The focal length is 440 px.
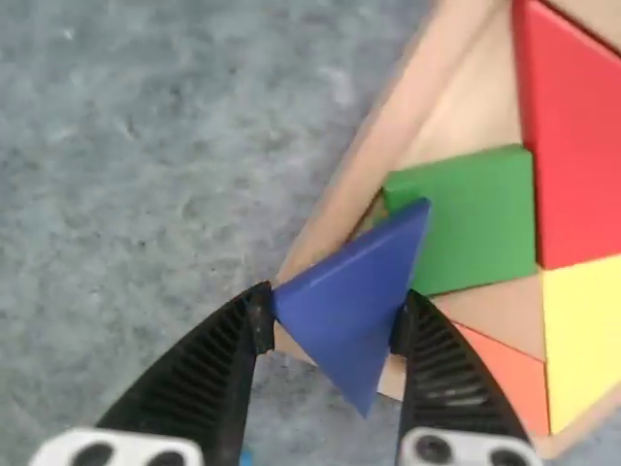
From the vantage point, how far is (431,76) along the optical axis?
0.325ft

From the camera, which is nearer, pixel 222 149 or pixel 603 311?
pixel 222 149

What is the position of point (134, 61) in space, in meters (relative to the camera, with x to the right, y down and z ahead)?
(-0.039, -0.038, 0.102)

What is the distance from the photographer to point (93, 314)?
0.136 metres

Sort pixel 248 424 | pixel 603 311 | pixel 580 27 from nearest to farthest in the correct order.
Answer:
pixel 580 27, pixel 603 311, pixel 248 424

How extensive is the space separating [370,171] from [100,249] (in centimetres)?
7.9

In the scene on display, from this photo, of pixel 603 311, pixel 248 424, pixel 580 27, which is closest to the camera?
pixel 580 27

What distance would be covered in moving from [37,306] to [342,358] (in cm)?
9.3

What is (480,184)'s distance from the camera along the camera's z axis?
0.108 metres

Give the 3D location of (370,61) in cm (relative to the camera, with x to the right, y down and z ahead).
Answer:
(1.5, -3.9, 10.3)

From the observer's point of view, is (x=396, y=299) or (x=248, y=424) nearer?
(x=396, y=299)

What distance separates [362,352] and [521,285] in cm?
5.2

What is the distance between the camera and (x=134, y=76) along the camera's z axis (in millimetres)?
103

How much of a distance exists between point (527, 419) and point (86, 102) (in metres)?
0.169

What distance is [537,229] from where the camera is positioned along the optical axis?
4.69 inches

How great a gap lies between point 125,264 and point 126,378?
0.046 metres

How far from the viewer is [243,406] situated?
0.094 metres

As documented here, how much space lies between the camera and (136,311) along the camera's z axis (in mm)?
136

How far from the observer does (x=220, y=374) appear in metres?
0.092

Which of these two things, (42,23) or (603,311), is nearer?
(42,23)

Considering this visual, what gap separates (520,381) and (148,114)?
139 millimetres

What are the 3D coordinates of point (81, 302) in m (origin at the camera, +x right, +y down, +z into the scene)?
(-0.068, 0.023, 0.134)

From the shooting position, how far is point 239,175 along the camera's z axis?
0.381 feet
